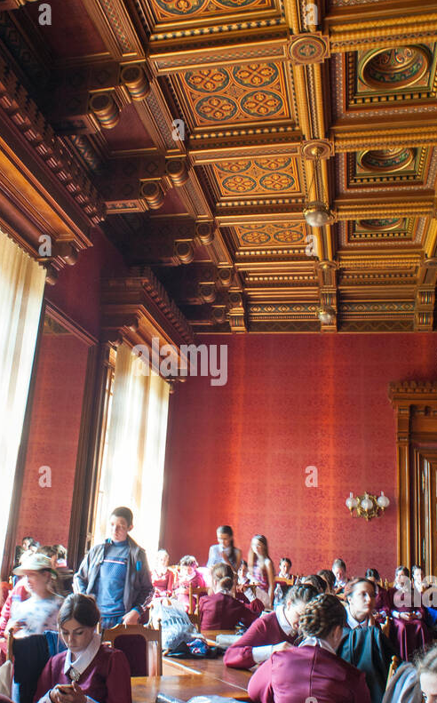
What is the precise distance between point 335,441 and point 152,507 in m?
3.06

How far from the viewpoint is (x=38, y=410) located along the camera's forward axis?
7238 mm

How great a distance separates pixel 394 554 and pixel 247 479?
8.11 ft

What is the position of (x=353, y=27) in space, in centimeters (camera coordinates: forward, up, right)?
(508, 238, 98)

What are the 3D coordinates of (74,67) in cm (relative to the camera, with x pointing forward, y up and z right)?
(539, 228, -118)

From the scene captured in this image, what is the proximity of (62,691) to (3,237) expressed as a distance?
374cm

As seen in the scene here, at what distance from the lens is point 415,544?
9585mm

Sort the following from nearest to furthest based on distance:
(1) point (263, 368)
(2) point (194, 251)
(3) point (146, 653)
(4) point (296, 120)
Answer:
(3) point (146, 653), (4) point (296, 120), (2) point (194, 251), (1) point (263, 368)

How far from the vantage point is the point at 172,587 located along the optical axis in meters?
7.20

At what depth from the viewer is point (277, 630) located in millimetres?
3881

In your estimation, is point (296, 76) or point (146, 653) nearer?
point (146, 653)

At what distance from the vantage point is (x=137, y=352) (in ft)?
28.3

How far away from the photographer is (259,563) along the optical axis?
291 inches

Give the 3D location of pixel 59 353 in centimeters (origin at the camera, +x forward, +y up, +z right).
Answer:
(725, -3, -181)

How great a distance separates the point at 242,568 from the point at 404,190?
4.76 meters

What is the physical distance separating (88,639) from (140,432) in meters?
6.32

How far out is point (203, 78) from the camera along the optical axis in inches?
231

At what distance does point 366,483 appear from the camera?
9.99 m

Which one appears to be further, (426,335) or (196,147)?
(426,335)

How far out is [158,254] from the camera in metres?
8.00

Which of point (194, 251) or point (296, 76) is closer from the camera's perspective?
point (296, 76)

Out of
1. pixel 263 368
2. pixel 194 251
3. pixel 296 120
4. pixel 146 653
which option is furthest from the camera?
pixel 263 368

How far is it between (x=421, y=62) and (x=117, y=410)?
15.9ft
